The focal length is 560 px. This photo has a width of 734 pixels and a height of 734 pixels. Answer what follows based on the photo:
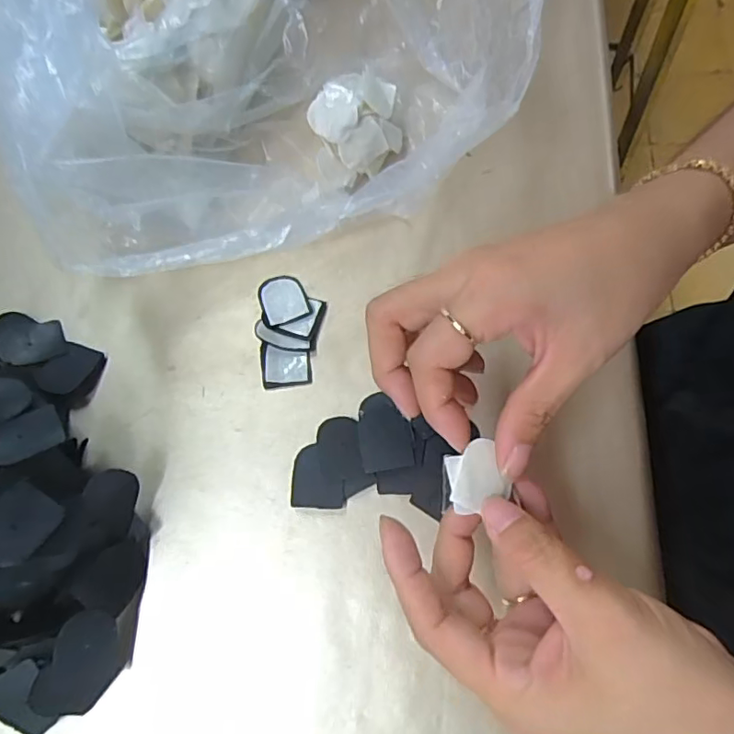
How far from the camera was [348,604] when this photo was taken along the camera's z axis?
0.917 ft

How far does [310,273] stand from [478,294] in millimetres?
153

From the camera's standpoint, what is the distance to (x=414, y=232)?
34.5cm

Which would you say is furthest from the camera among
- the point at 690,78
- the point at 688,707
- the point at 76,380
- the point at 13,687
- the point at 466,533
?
the point at 690,78

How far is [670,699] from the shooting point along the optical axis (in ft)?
0.571

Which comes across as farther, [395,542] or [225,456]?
[225,456]

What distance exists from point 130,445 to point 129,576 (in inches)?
2.76

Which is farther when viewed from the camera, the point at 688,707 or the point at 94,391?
the point at 94,391

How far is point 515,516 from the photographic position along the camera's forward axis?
0.214 m

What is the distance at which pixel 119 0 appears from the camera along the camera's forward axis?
351 mm

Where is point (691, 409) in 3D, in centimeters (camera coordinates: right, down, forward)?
(21.6, 2.9, 37.1)

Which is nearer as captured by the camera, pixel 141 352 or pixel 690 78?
pixel 141 352

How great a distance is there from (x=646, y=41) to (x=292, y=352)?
120.7 cm

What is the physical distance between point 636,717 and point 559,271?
0.495ft

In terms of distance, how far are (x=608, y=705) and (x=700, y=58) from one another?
1527mm

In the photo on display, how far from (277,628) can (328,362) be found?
142 millimetres

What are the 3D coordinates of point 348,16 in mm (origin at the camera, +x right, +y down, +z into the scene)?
(-12, -232, 366)

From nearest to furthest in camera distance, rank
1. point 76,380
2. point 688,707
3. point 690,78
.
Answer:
1. point 688,707
2. point 76,380
3. point 690,78

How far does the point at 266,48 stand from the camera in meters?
0.343

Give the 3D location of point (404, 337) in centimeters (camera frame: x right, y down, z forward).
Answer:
(1.5, -1.2, 23.0)

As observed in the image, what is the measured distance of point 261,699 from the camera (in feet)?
0.885

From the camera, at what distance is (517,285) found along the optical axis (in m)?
0.206

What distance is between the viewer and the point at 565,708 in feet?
0.599
